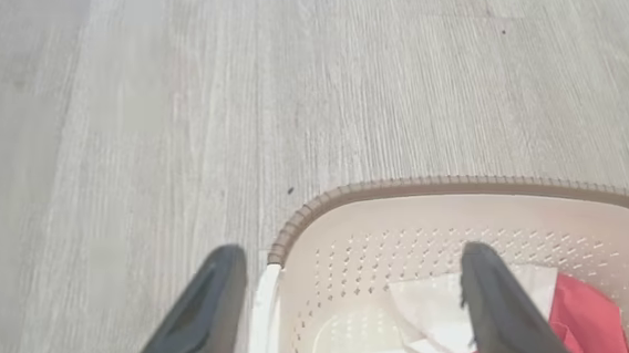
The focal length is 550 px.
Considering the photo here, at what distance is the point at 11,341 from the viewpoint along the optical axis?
0.45m

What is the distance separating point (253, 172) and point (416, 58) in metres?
0.24

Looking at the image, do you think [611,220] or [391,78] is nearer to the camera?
[611,220]

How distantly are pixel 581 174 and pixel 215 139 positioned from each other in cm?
38.6

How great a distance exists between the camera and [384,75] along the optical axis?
0.61m

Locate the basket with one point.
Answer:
(484,185)

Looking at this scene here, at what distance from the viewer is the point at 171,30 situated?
632 millimetres

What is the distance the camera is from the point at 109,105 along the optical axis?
1.883 feet

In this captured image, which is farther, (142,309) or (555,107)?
(555,107)

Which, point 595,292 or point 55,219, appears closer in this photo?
point 595,292

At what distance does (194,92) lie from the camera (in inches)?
23.14

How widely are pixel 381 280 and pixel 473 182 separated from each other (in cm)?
12.9

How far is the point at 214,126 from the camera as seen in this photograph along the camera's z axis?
56.6 cm

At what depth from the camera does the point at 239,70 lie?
60.8cm

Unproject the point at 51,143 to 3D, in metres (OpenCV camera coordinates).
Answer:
(-0.253, -0.032, 0.547)

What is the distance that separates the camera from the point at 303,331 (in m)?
0.43

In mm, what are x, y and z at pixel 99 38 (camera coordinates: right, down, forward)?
(-235, -152, 620)

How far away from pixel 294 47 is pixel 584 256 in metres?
0.39
